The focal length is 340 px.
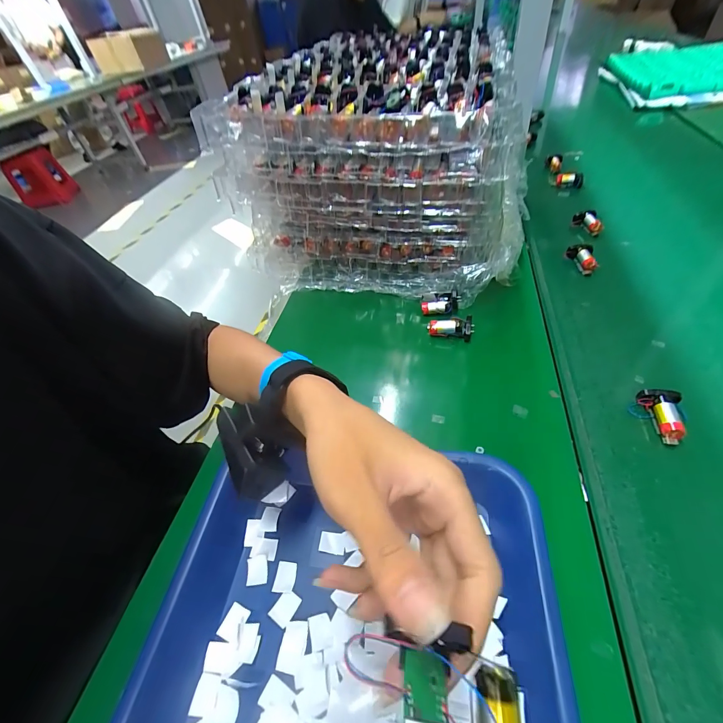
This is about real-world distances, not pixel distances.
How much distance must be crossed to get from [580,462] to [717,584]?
107 mm

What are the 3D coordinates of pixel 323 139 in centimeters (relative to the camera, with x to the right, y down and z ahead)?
(-3.6, -21.6, 32.9)

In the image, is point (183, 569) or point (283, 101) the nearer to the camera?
point (183, 569)

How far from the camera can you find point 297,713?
207mm

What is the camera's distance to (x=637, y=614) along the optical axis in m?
0.23

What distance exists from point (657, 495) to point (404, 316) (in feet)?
1.07

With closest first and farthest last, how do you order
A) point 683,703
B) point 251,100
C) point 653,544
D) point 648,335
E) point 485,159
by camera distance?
point 683,703 → point 653,544 → point 485,159 → point 251,100 → point 648,335

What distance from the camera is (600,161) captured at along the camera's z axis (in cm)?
97.6

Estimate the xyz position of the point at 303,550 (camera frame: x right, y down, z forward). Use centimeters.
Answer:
(-4.5, 14.8, 26.6)

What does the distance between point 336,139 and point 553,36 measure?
2.62 metres

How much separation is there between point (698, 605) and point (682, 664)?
0.04 m

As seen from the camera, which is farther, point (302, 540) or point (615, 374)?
point (615, 374)

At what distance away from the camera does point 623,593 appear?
24.3cm

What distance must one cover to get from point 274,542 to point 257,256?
37.1cm

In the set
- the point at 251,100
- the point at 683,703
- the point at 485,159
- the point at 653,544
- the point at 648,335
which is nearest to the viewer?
the point at 683,703

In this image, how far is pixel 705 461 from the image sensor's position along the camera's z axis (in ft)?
0.94

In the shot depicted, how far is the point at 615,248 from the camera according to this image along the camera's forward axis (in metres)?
0.51

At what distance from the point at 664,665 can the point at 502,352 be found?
39.3cm

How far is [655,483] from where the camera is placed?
0.928 ft

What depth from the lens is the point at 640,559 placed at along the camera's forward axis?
0.827 feet

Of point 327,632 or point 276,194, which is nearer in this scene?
point 327,632

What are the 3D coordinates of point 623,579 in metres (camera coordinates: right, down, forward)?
(0.190, 0.158, 0.246)

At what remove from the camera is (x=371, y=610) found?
23.7 centimetres
